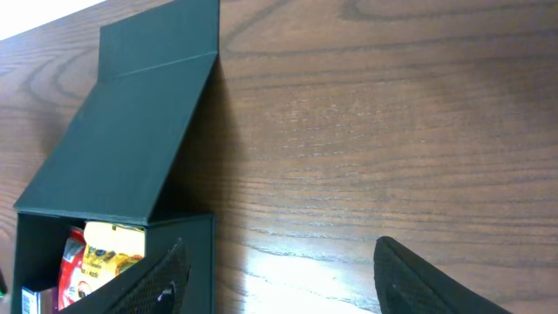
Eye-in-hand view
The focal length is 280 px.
The lid at pixel (98,181) — how far ahead of the fingertips along the approach axis? (Unit: inches)
Answer: Around 5.9 inches
Work out how far left or right the lid at pixel (98,181) is from the claw. (Unit: inches)
Answer: Left 6.5 inches
